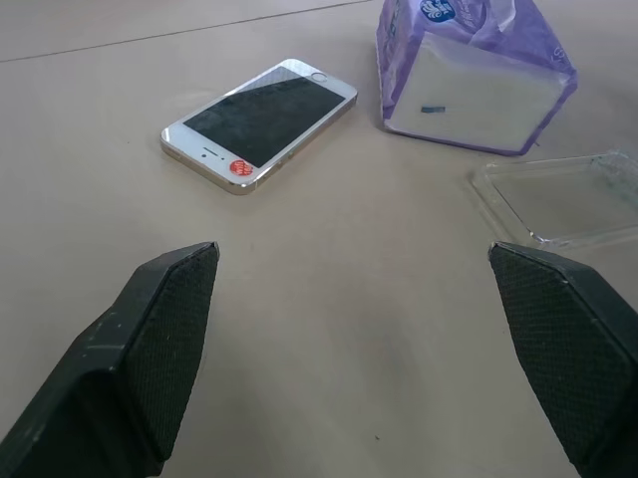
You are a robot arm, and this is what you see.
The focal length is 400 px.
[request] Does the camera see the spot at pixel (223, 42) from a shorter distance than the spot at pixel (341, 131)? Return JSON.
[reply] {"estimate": false}
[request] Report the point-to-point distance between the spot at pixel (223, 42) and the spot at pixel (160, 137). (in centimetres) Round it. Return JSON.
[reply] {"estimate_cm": 11}
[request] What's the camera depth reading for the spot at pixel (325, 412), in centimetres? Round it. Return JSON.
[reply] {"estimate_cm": 12}
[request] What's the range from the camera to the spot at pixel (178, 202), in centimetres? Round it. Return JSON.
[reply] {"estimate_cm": 17}
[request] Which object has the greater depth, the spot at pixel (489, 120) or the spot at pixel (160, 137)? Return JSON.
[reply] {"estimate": "spot at pixel (489, 120)"}
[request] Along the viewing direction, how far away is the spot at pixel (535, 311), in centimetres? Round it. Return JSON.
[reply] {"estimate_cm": 8}
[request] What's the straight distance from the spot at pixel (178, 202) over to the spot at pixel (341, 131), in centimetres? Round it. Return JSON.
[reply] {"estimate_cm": 10}
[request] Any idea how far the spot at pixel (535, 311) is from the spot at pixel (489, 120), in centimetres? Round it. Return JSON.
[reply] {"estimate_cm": 17}
